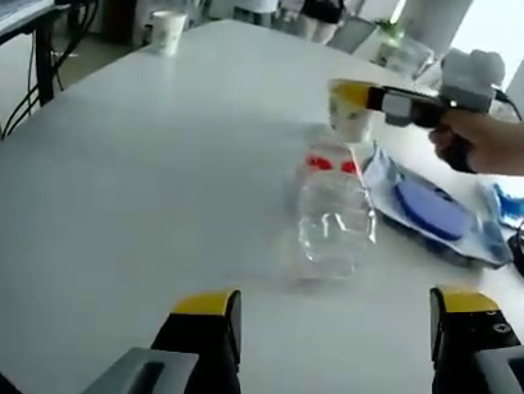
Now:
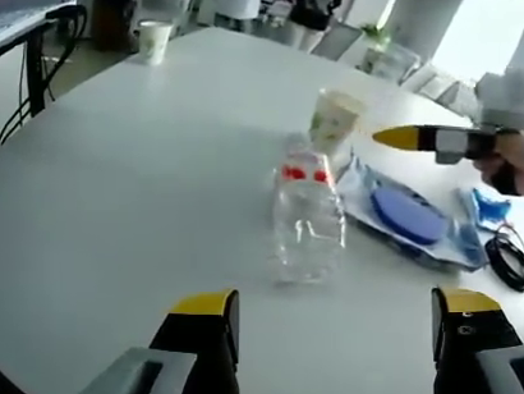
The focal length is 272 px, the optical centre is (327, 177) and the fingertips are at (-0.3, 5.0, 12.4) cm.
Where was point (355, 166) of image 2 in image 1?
[379, 159]
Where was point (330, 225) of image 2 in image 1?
[358, 219]
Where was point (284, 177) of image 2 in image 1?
[309, 168]
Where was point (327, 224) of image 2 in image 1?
[356, 217]
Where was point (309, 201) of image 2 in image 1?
[336, 193]
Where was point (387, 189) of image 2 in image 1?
[410, 183]
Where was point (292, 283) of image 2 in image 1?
[316, 280]
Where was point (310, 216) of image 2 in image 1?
[338, 209]
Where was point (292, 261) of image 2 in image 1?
[317, 257]
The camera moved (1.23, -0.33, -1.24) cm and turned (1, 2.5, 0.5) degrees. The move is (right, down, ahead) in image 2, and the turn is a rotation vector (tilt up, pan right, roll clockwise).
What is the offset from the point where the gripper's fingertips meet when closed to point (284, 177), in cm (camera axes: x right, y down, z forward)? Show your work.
Match in image 1: (309, 168)
Lens distortion: small
Without the rotation = (309, 168) rotated by (-1, -2.5, -0.5) degrees = (297, 173)
Parallax in x = 297 − 284 = 13 px
Pixels from centre = 297 − 327 = -30 px
Depth = (focal length × move right − pixels from centre × move ahead) / parallax = (272 × 1.23 − (-30) × (-1.24)) / 13 = (334.56 − 37.2) / 13 = 297.36 / 13 = 22.9 cm
Right of the camera = (x − centre x) × depth / focal length = (284 − 327) × 22.9 / 272 = -3.6 cm
Down from the camera = (y − centre y) × depth / focal length = (177 − 177) × 22.9 / 272 = 0.0 cm
Offset = (right, down, depth) − fingertips = (-3.6, 0.0, 22.9) − (-0.3, 5.0, 12.4) = (-3.3, -5.0, 10.5) cm
Would the fingertips close on that exact spot? no
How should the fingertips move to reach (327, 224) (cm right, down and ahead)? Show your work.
Match in image 1: (356, 217)
Lens distortion: small
Without the rotation = (356, 217) rotated by (-1, -2.5, -0.5) degrees = (344, 222)
Parallax in x = 344 − 327 = 17 px
Pixels from centre = 344 − 327 = 17 px
Depth = (focal length × move right − pixels from centre × move ahead) / parallax = (272 × 1.23 − 17 × (-1.24)) / 17 = (334.56 − (-21.08)) / 17 = 355.64 / 17 = 20.9 cm
Right of the camera = (x − centre x) × depth / focal length = (327 − 327) × 20.9 / 272 = 0.0 cm
Down from the camera = (y − centre y) × depth / focal length = (224 − 177) × 20.9 / 272 = 3.6 cm
Offset = (right, down, depth) − fingertips = (0.0, 3.6, 20.9) − (-0.3, 5.0, 12.4) = (0.3, -1.4, 8.5) cm
Would the fingertips close on that exact spot? no
